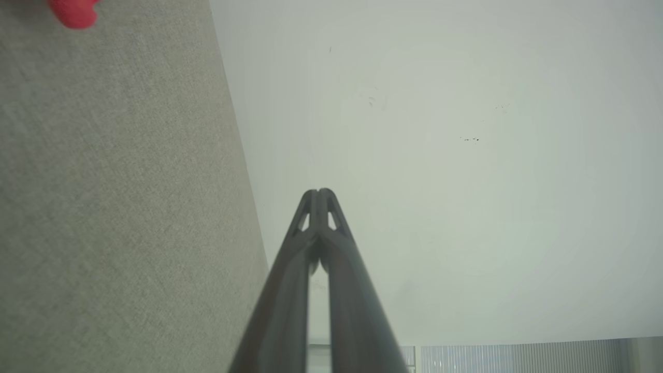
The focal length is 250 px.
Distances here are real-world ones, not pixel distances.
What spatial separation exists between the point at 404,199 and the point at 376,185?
99 millimetres

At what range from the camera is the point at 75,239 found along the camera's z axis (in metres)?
0.134

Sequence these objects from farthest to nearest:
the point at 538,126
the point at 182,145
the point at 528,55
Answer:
the point at 538,126 > the point at 528,55 > the point at 182,145

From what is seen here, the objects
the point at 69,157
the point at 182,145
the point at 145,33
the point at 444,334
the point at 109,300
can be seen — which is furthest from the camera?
the point at 444,334

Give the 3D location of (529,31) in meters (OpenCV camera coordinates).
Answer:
(0.402, -0.294, 0.490)

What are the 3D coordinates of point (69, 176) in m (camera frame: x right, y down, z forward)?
(-0.140, 0.000, 0.131)

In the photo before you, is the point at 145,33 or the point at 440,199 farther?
the point at 440,199

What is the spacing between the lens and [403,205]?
73.9cm

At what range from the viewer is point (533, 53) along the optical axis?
512mm

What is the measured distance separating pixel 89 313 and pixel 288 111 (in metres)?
0.495

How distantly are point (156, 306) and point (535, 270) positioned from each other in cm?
106.3

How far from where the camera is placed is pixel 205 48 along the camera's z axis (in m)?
0.290

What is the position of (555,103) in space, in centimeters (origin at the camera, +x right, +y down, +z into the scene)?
(52.5, -17.3, 57.0)

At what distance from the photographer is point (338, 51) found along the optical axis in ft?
1.674

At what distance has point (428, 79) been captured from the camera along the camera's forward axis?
1.785 ft

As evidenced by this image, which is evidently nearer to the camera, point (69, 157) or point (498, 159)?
point (69, 157)

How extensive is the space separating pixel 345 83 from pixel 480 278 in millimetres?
808

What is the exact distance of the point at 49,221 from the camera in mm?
121

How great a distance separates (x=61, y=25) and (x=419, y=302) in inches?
43.12

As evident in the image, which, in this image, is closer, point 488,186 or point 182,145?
point 182,145

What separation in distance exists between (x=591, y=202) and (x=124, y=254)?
104.0 centimetres

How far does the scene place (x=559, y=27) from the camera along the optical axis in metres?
0.483

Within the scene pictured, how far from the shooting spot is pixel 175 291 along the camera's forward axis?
0.720ft
